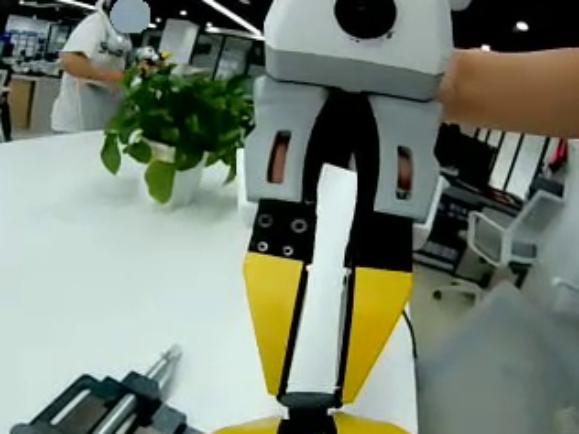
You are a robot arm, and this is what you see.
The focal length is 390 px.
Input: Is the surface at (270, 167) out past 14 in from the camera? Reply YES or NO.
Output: NO.
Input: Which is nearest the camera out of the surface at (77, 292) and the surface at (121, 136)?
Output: surface at (77, 292)
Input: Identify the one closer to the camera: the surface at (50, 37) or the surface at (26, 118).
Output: surface at (26, 118)
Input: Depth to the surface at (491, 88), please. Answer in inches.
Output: 9.3
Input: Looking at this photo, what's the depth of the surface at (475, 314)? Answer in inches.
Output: 17.3
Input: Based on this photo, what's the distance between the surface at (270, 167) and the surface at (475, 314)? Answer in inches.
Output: 15.8
